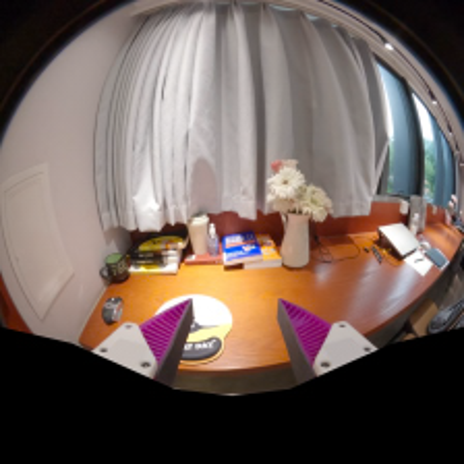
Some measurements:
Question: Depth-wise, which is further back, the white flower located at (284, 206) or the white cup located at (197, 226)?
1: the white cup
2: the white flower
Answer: 1: the white cup

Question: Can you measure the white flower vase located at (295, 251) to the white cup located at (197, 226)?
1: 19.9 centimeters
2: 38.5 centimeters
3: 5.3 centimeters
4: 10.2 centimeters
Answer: 2: 38.5 centimeters

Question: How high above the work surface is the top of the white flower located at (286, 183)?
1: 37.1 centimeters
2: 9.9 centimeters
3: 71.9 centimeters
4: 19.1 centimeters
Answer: 1: 37.1 centimeters

